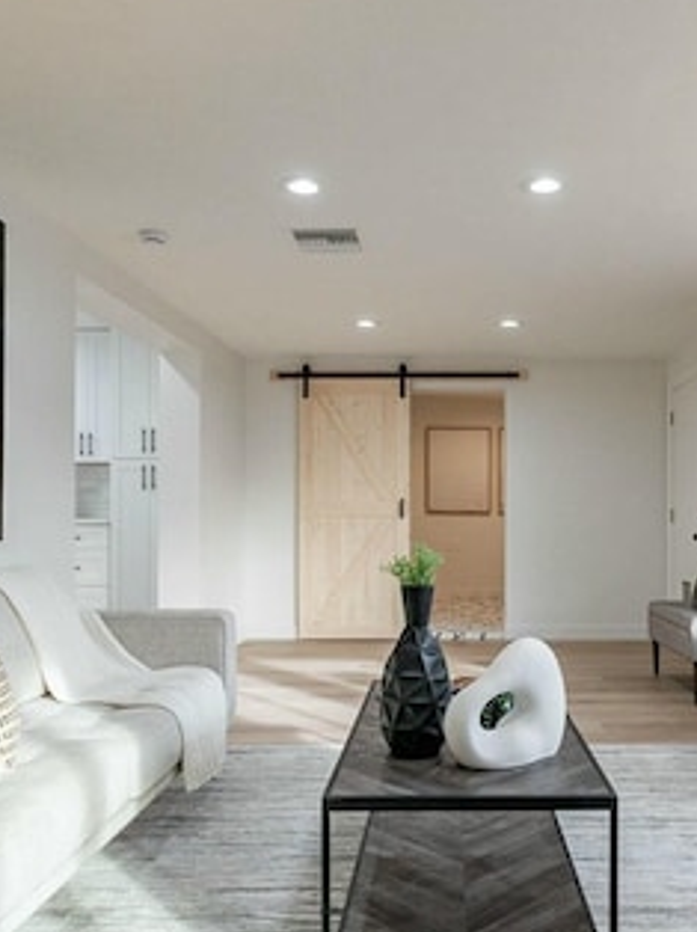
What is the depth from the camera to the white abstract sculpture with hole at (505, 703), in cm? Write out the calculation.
Edge pixels: (514, 639), (514, 769)
Real size across the view ~ 31.1 cm
Apparent size = 769 - 639 = 130 px
Focal length ~ 980 px
Distance = focal length * real size / apparent size = 980 * 31.1 / 130 = 234.4 cm
